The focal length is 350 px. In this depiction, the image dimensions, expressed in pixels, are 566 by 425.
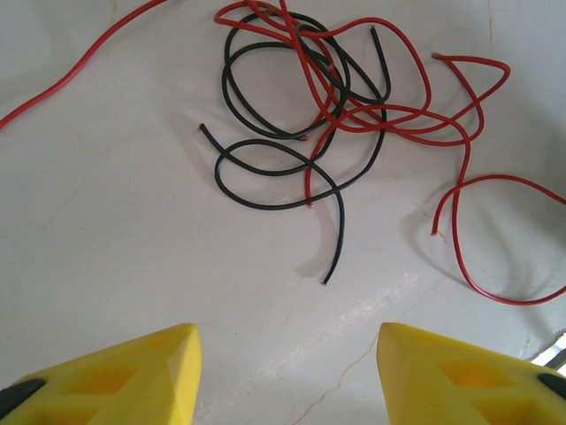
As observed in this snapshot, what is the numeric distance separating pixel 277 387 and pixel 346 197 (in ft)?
0.423

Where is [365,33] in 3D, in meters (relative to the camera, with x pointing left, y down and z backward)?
(-0.057, -0.125, -0.242)

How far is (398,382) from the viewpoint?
3.08 inches

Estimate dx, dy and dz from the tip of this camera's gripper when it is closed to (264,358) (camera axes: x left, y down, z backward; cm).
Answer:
(1.3, 5.6, -12.2)

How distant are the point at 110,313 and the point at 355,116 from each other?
0.644 feet

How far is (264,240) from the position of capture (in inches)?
8.66

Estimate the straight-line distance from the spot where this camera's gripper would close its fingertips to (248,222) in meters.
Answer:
0.130

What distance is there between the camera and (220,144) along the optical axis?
218 millimetres

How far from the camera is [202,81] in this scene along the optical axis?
0.218 meters

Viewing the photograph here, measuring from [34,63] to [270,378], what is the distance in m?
0.234

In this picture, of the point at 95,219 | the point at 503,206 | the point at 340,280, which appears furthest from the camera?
the point at 503,206

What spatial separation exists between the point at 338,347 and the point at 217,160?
0.142 meters

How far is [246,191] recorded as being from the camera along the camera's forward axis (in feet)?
0.719

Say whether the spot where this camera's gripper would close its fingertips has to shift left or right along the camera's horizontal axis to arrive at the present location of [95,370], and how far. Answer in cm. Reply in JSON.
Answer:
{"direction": "left", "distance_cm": 4.0}

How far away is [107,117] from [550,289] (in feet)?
1.090

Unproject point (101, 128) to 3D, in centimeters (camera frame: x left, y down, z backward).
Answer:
(10.8, -4.9, -20.5)

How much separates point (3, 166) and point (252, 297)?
0.160 m

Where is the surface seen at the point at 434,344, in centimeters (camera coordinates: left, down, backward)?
(-3.3, 2.9, -7.6)

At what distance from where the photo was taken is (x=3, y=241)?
7.53 inches

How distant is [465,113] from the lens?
0.254 m

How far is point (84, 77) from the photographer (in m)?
0.204

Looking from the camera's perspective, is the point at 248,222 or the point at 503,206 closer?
the point at 248,222

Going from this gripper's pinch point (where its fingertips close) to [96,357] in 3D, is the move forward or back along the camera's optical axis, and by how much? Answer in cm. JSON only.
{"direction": "back", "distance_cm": 2.1}

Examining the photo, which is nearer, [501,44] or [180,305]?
[180,305]

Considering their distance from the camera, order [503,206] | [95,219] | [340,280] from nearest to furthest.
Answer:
[95,219] < [340,280] < [503,206]

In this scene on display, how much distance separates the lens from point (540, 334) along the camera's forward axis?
0.841ft

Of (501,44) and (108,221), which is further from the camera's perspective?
(501,44)
